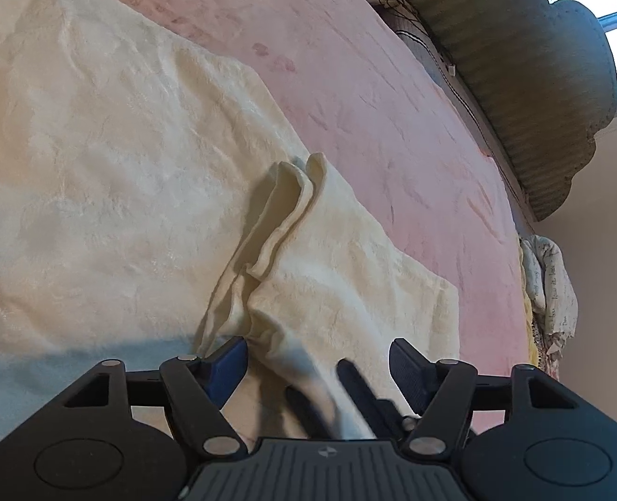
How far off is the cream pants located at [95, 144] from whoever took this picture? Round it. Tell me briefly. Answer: Looking through the camera, the cream pants located at [95, 144] is about 0.13 metres away.
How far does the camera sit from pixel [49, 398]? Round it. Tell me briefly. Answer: The distance from the camera to pixel [49, 398] is 0.09 metres.
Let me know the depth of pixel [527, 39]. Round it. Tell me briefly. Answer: In this image, the depth of pixel [527, 39] is roughly 1.09 metres.
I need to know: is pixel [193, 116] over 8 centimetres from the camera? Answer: yes
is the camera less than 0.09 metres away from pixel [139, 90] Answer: no
